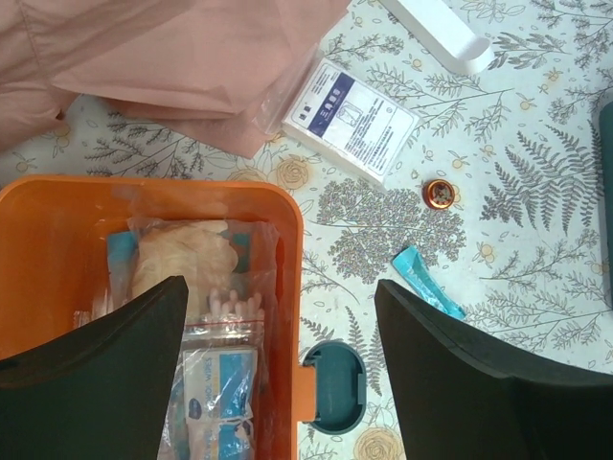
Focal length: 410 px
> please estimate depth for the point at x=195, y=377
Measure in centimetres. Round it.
28 cm
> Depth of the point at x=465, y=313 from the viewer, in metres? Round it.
0.35 m
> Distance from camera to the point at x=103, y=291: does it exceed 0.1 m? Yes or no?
yes
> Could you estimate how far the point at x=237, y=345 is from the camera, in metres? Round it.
0.29 m
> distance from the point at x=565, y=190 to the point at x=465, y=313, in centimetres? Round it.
15 cm
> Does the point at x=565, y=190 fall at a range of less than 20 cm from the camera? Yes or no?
no
